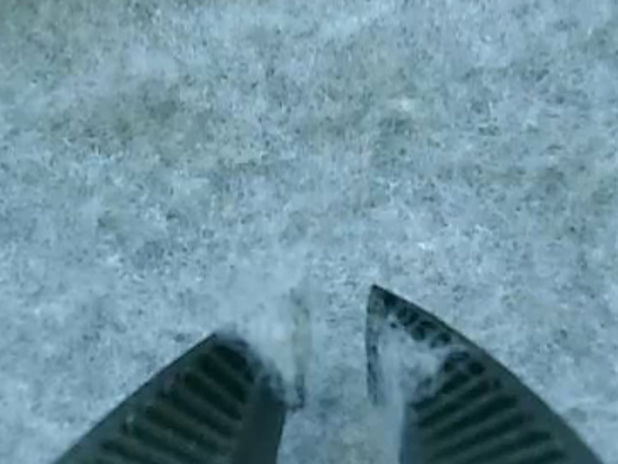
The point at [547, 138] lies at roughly 131 mm from the camera.
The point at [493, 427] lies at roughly 93 mm from the camera.
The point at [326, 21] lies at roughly 138 mm from the camera.
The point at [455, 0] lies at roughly 134 mm from the camera.
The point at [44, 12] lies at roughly 149 mm from the camera.
